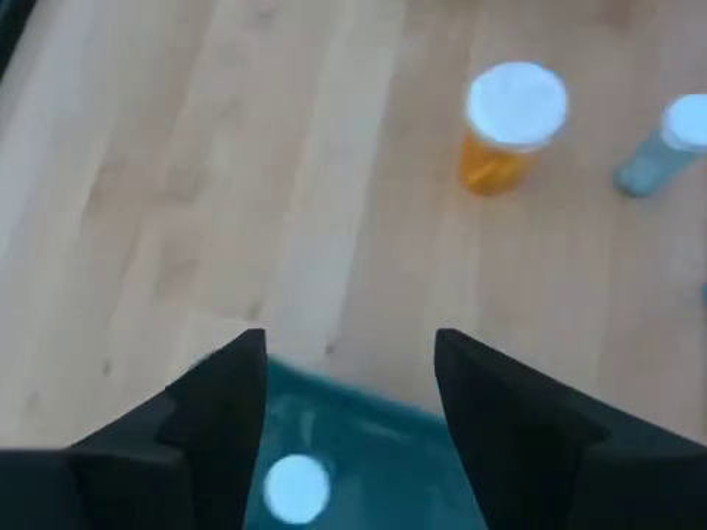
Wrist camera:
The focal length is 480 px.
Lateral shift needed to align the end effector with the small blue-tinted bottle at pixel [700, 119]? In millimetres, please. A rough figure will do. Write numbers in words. One hundred sixty-five millimetres to the right.
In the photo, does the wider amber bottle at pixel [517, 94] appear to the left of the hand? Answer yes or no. No.
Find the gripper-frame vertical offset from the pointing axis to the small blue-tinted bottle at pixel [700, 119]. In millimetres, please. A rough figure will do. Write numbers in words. Forty-six millimetres up.
